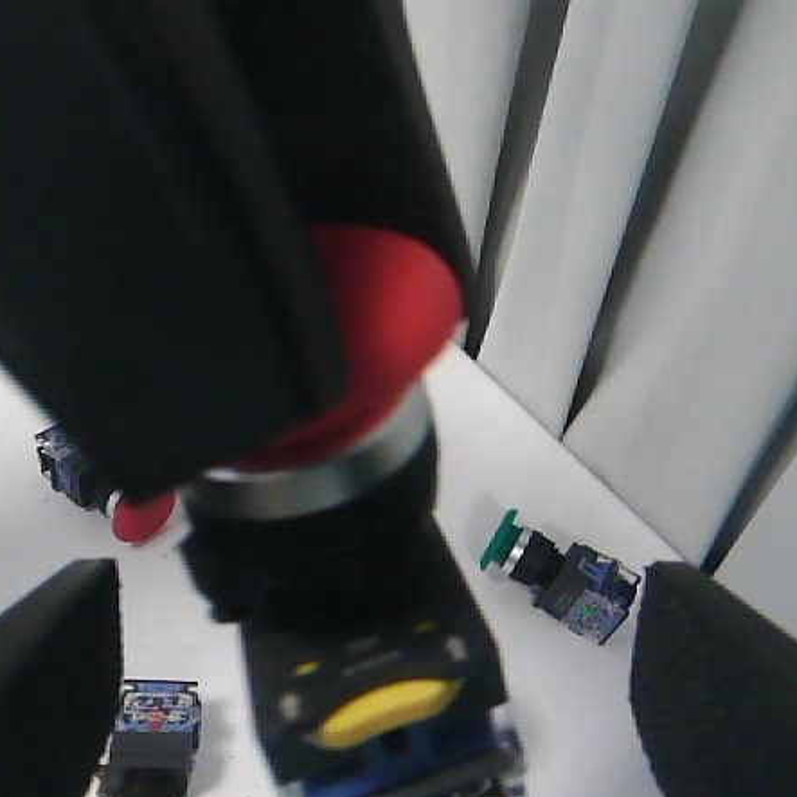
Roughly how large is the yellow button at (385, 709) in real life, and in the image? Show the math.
Actual size ≈ 2.2 cm
Edges: (316, 735), (462, 682)
Size in the image = sqrt((462 - 316)^2 + (735 - 682)^2) = 155 px
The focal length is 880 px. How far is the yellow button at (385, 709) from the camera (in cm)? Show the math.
Depth = focal length * actual size / size in the image = 880 * 2.2 / 155 = 12.5 cm
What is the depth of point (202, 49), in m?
0.067
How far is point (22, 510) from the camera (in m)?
0.477
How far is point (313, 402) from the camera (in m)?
0.081
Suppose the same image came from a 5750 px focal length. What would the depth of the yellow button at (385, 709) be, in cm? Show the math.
Depth = focal length * actual size / size in the image = 5750 * 2.2 / 155 = 81.6 cm
